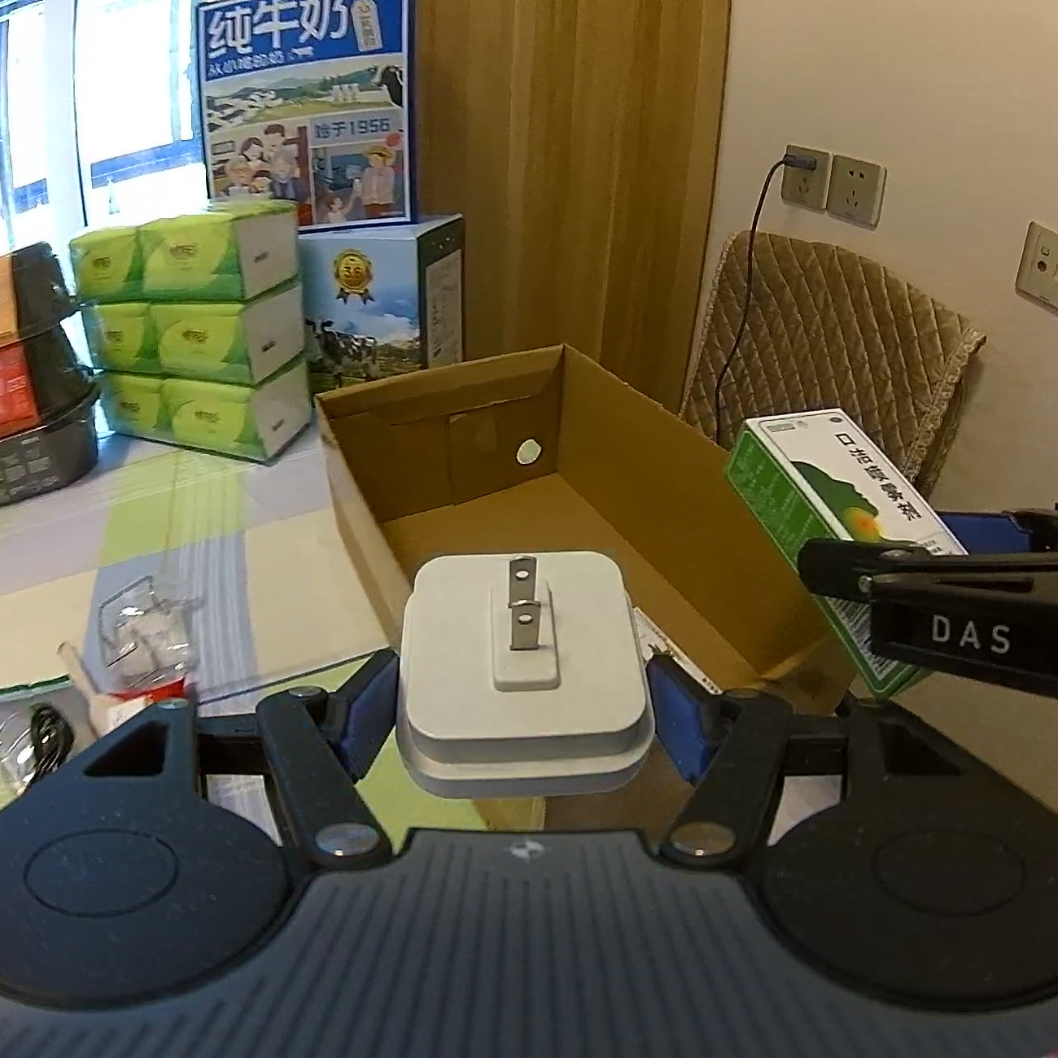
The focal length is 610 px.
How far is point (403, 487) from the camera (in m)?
0.49
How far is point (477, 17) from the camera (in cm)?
54.3
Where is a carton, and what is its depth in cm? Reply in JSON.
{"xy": [811, 475], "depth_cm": 20.2}
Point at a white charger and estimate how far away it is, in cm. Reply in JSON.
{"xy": [522, 681], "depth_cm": 12.7}
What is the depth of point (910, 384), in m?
0.60
